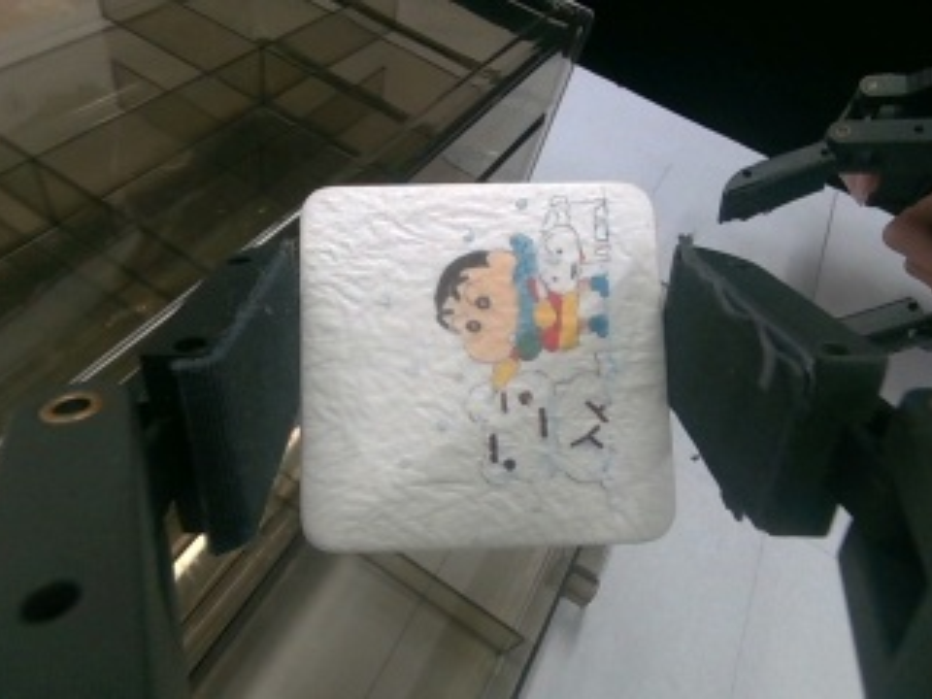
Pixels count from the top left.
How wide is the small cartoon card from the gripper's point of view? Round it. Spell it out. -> Five centimetres
